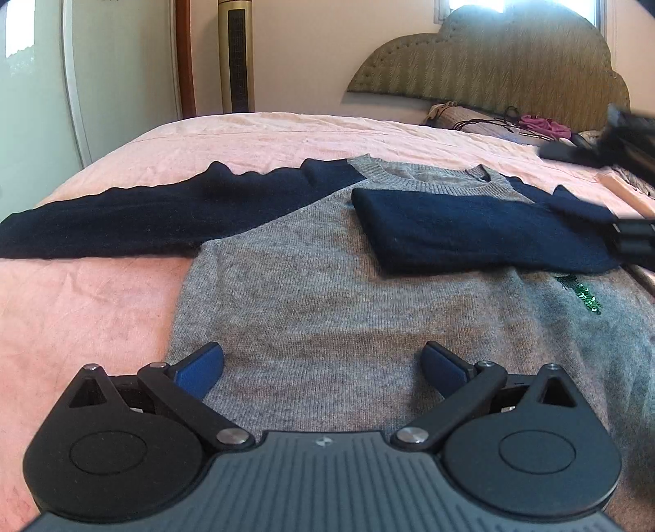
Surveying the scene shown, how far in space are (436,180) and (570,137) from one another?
4.253ft

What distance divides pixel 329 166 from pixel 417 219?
143 millimetres

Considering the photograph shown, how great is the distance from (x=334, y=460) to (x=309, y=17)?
142.2 cm

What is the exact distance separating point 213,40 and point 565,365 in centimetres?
152.5

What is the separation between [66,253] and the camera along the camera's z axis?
7.67 inches

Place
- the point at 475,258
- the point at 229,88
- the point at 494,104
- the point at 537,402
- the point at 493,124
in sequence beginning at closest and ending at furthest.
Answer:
the point at 537,402, the point at 475,258, the point at 493,124, the point at 229,88, the point at 494,104

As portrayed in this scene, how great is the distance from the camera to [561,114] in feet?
3.50

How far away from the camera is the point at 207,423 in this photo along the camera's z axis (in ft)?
0.21

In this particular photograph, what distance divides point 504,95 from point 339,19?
822mm

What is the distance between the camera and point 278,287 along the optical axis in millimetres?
175

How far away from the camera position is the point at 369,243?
21.4 centimetres

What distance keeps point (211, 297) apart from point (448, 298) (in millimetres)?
138

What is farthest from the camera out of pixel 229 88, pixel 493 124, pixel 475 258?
pixel 229 88

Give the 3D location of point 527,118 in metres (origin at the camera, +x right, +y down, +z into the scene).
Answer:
(0.966, -0.730, 1.074)

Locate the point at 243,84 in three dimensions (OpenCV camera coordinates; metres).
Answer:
(-0.298, -0.708, 0.973)

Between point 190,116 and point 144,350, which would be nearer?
point 144,350

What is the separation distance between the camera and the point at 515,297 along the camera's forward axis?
6.79 inches

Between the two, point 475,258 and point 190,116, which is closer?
point 475,258

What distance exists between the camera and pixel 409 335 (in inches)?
5.93

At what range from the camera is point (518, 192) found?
30.9 cm

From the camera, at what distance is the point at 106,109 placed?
2.165 ft

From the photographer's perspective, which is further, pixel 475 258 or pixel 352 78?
pixel 352 78

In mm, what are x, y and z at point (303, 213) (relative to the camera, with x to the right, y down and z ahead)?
(-15, -49, 246)
